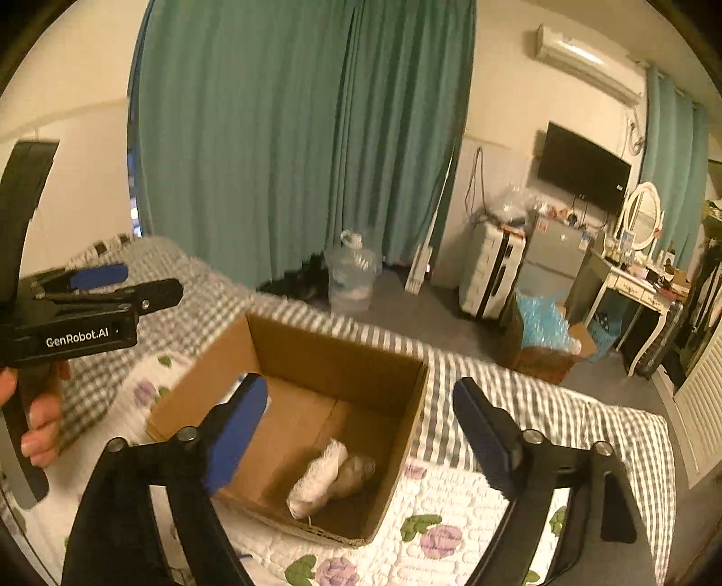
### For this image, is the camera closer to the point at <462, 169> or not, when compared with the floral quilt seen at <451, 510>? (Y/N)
N

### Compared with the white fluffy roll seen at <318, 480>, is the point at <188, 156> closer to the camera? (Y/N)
N

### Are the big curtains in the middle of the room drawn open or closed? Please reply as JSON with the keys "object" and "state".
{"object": "curtains", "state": "closed"}

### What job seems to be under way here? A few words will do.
Moving items into or out of a box

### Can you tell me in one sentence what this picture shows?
A bedroom seen from a gripper's camera, with an open cardboard box holding a few small items on a bed, a second gripper held in a hand at the left, and green curtains, a TV and a dressing table in the background.

